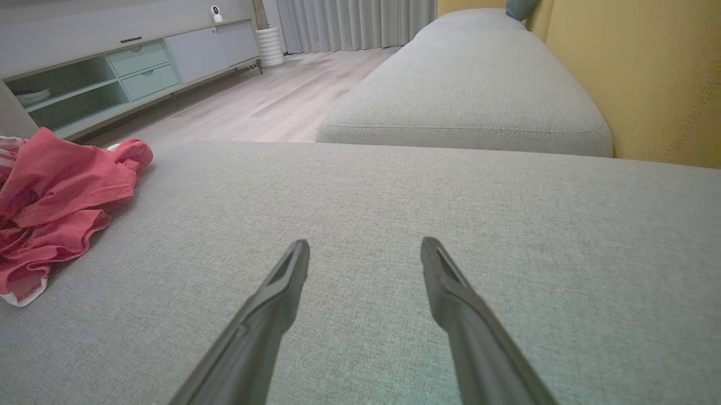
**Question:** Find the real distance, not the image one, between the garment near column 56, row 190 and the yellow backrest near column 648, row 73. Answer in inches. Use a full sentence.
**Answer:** Going straight from the garment near column 56, row 190 to the yellow backrest near column 648, row 73 covers 30.8 inches.

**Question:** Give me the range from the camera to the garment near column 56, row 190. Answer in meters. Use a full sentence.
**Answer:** From the viewpoint of this photo, the garment near column 56, row 190 is 0.267 meters away.

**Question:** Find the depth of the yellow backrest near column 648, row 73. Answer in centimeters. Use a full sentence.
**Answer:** Relative to the camera, the yellow backrest near column 648, row 73 sits at a depth of 39.5 centimeters.

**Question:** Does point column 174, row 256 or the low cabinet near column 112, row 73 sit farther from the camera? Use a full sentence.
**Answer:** Comparing how far point column 174, row 256 and the low cabinet near column 112, row 73 are from the camera, the farther is the low cabinet near column 112, row 73.

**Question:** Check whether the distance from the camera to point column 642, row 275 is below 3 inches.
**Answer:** Nope.

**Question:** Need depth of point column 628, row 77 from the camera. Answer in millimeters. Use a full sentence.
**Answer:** Seen from the camera, point column 628, row 77 lies at a depth of 447 millimeters.

